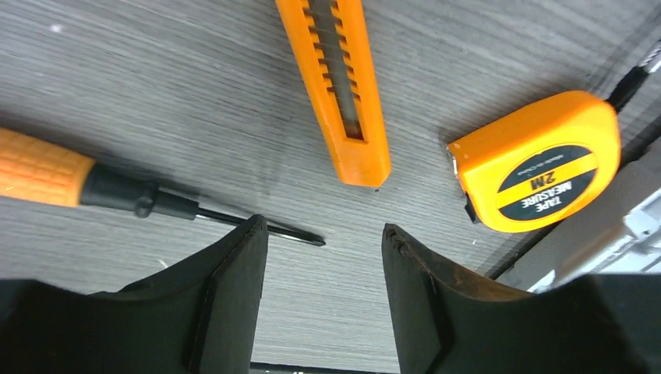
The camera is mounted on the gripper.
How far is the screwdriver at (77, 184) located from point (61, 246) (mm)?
64 mm
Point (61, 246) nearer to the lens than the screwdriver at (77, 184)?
no
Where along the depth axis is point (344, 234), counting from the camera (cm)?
17.6 cm
